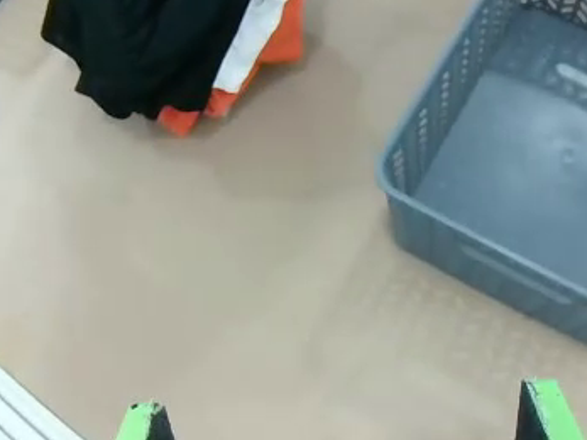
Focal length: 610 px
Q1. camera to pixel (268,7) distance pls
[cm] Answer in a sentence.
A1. The depth of pixel (268,7) is 47.1 centimetres.

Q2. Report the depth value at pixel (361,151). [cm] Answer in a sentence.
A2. In this image, the depth of pixel (361,151) is roughly 52.0 centimetres.

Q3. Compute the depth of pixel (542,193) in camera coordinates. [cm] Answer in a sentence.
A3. The distance between the lens and pixel (542,193) is 47.9 centimetres.

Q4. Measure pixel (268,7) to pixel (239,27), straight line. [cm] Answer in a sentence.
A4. The direct distance between pixel (268,7) and pixel (239,27) works out to 2.8 centimetres.

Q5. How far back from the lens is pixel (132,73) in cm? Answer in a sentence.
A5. Looking through the camera, pixel (132,73) is about 45.2 centimetres away.

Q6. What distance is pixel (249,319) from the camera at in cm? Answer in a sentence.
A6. The depth of pixel (249,319) is 48.4 centimetres.

